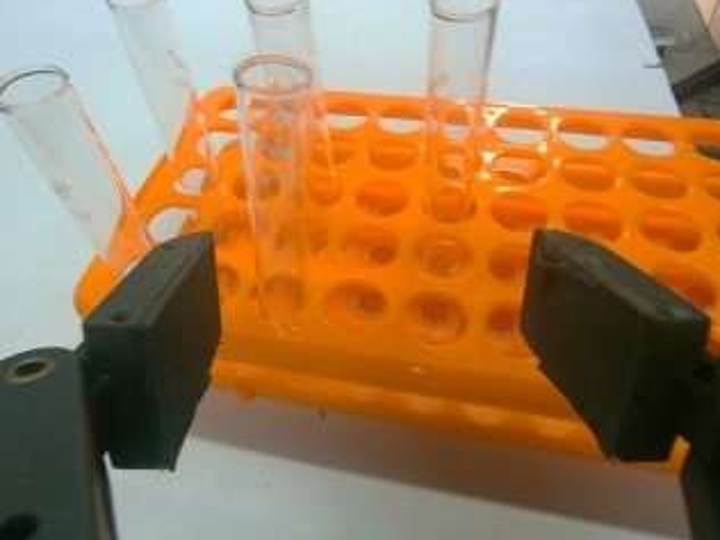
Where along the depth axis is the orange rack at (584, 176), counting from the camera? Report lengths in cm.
Around 18 cm.
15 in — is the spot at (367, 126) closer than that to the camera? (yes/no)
yes
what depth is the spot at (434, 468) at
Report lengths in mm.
Looks like 160 mm.
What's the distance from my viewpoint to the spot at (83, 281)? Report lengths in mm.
That's 150 mm.
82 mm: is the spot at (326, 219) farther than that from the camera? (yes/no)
yes
